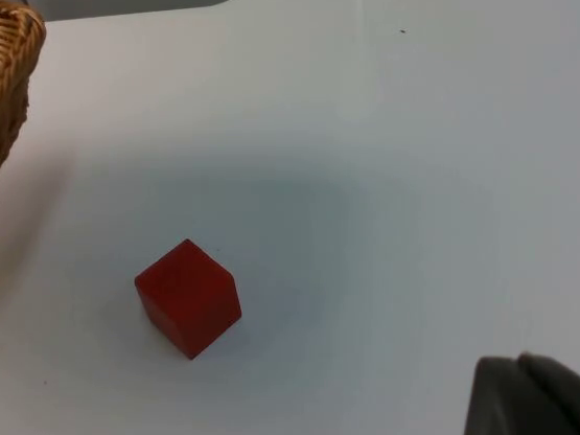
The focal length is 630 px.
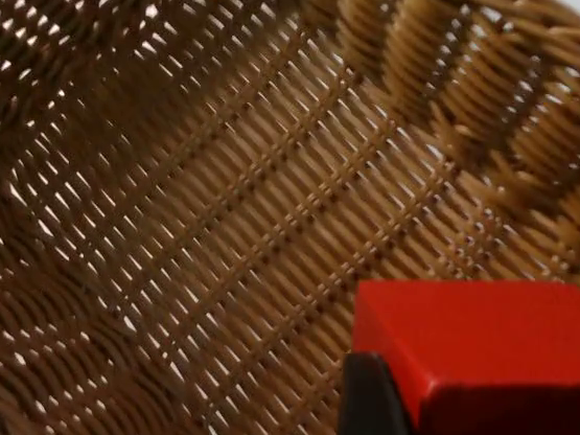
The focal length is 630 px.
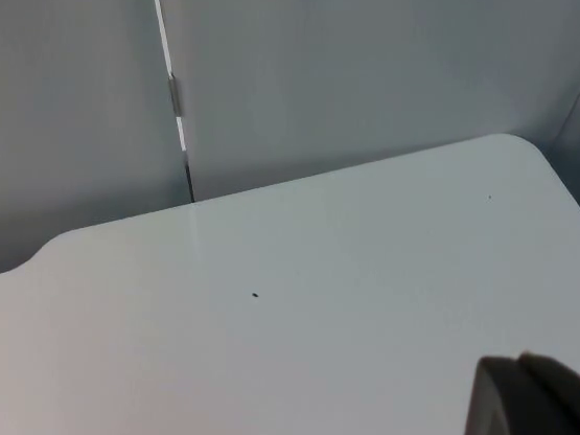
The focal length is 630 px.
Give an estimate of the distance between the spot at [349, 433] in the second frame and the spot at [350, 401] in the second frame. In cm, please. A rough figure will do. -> 1
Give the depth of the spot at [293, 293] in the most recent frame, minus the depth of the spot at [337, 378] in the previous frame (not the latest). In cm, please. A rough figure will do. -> 30
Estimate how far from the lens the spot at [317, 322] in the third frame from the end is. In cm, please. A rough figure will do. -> 45
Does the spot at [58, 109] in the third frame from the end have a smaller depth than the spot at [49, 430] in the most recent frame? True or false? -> false
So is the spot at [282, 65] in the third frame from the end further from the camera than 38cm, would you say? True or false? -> true
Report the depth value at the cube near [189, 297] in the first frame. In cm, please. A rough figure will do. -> 41
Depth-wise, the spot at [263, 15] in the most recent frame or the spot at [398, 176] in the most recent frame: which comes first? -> spot at [263, 15] in the most recent frame
